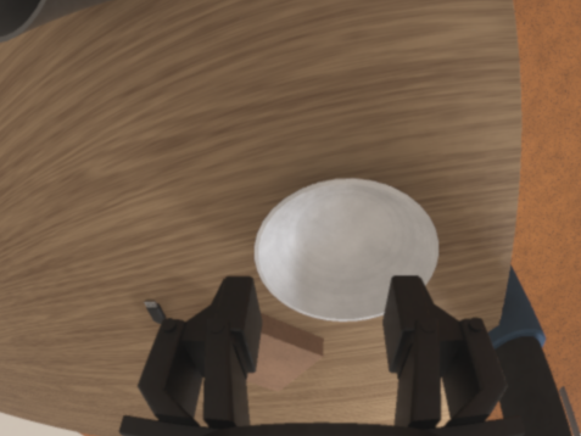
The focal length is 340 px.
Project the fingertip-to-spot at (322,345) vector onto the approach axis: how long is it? 0.133 m.
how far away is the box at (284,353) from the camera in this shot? 0.362 m.
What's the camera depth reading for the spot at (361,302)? 0.301 m.
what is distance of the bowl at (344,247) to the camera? 0.289 m.
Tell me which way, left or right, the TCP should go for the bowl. Right.
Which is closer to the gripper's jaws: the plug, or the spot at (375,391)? The plug.
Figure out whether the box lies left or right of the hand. Left.
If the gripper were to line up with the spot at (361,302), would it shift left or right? Right.
